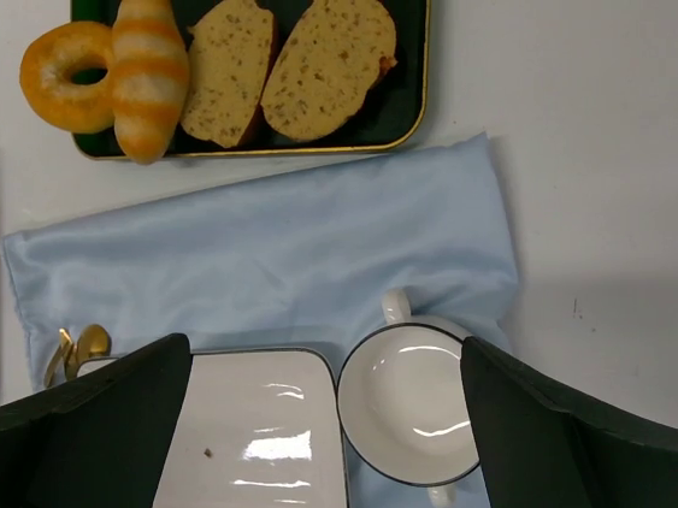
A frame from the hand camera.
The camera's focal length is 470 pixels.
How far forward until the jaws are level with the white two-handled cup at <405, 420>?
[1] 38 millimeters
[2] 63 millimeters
2
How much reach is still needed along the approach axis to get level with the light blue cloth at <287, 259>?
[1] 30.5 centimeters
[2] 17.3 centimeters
2
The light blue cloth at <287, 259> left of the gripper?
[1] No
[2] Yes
2
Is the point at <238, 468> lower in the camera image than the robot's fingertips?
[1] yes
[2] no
1
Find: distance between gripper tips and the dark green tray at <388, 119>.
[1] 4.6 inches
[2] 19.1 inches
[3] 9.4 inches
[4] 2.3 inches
3
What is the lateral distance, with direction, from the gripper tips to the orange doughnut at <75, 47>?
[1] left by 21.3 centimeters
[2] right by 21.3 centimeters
1
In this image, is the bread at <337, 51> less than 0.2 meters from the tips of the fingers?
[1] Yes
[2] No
2
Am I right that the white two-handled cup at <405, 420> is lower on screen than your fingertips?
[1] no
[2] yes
2
